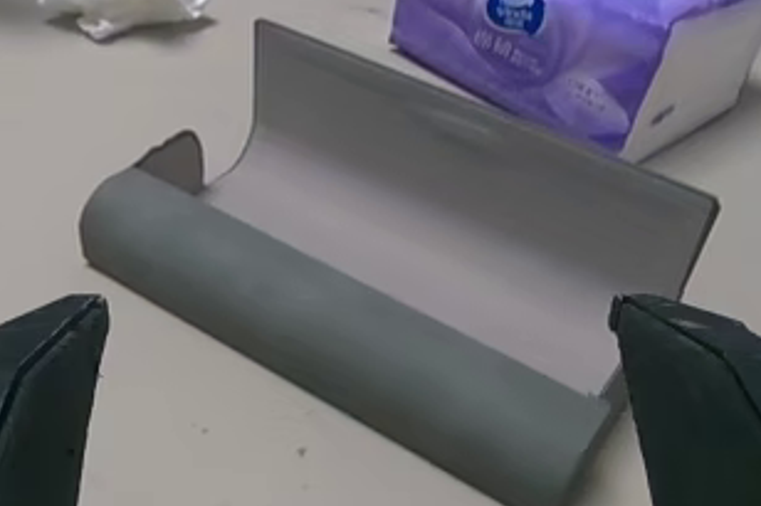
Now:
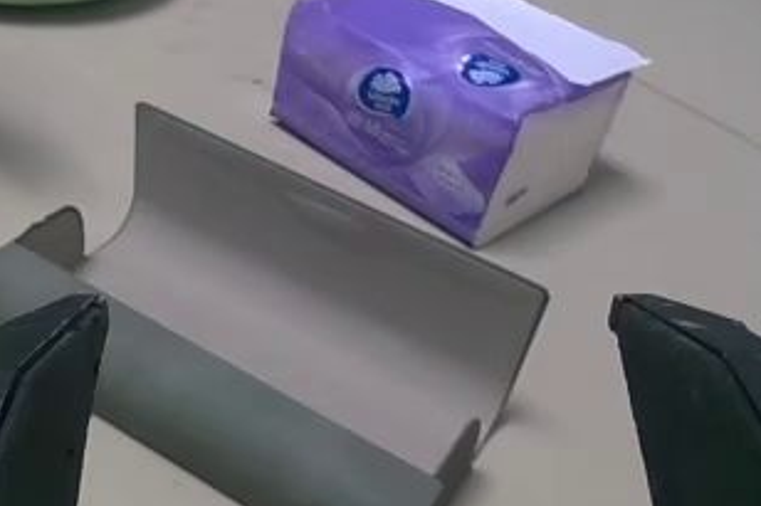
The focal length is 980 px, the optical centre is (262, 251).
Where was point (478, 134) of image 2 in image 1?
[621, 45]
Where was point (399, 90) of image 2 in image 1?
[531, 2]
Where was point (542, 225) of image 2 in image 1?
[690, 147]
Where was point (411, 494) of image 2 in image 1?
[572, 420]
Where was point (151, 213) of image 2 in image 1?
[273, 140]
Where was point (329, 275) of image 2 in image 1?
[466, 196]
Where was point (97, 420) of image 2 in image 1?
[222, 353]
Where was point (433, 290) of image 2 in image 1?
[583, 207]
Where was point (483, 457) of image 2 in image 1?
hidden
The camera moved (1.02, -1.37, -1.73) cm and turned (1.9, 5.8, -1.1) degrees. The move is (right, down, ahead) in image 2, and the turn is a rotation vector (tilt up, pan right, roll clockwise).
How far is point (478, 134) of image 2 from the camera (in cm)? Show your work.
Same point in image 1: (621, 45)
Lens distortion: small
Without the rotation = (621, 45) rotated by (-1.9, -5.8, 1.1) degrees = (514, 90)
Disparity in y = 90 - 134 = -44 px
Pixels from centre = 90 - 251 = -161 px
Depth = (focal length * move down - pixels from centre * move ahead) / disparity = (980 * (-1.37) - (-161) * (-1.73)) / (-44) = (-1342.6 - 278.53) / (-44) = -1621.13 / (-44) = 36.8 cm
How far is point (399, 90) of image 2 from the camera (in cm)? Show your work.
Same point in image 1: (531, 2)
Lens distortion: small
Without the rotation = (531, 2) rotated by (-1.9, -5.8, 1.1) degrees = (429, 46)
Disparity in y = 46 - 90 = -44 px
Pixels from centre = 46 - 251 = -205 px
Depth = (focal length * move down - pixels from centre * move ahead) / disparity = (980 * (-1.37) - (-205) * (-1.73)) / (-44) = (-1342.6 - 354.65) / (-44) = -1697.25 / (-44) = 38.6 cm
